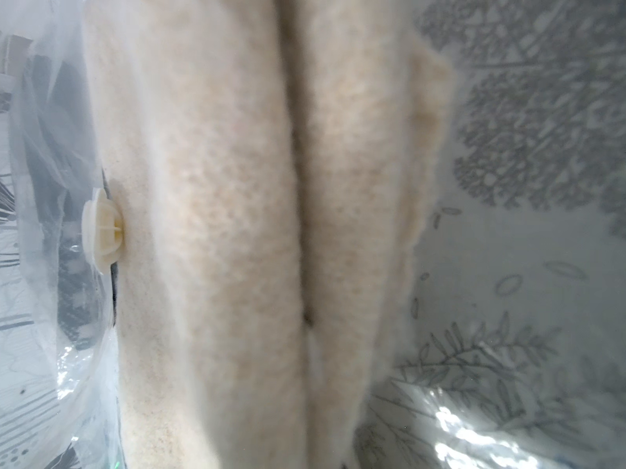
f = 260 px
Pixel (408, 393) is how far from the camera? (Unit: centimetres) ~10.4 centimetres.
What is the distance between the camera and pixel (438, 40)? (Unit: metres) ~0.083 metres.
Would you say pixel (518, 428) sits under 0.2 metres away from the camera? Yes.
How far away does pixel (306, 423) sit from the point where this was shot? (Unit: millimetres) ~66 millimetres.
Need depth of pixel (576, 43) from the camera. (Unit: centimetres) ~6.8 centimetres.
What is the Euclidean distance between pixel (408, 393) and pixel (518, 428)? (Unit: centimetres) ~3.1 centimetres.
